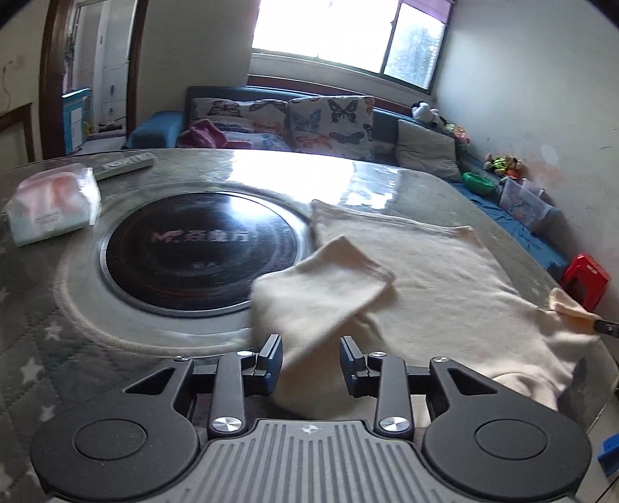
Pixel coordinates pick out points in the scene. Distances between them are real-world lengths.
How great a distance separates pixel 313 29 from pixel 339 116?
1.21 meters

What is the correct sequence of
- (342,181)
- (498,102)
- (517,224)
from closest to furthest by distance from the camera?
(342,181) → (517,224) → (498,102)

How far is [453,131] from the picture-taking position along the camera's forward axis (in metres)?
2.10

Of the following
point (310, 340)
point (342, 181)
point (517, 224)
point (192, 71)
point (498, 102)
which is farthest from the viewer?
point (498, 102)

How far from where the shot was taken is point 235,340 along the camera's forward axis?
20.3 cm

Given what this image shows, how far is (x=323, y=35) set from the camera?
1952 millimetres

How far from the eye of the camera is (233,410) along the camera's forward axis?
0.07 meters

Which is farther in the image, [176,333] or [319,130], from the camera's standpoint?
[319,130]

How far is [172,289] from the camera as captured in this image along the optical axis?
229 mm

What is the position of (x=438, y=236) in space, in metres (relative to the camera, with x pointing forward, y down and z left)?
(0.402, -0.058, -0.193)

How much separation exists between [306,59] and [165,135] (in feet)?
5.93

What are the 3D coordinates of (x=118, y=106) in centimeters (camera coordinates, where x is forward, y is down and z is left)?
(257.2, -214.7, 245.6)

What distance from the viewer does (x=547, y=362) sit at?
227 mm

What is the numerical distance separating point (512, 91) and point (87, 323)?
2.83m

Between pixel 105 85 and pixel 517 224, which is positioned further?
pixel 105 85

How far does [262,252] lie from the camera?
0.974ft

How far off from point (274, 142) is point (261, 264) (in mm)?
1463

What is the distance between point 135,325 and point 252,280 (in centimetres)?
11.4

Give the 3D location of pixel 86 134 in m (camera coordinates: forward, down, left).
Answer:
(2.295, -1.654, 2.641)

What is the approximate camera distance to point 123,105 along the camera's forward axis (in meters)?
2.59

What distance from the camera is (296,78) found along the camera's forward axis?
82.60 inches

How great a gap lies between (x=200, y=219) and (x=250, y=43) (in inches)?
70.70

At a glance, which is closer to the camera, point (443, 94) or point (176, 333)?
point (176, 333)
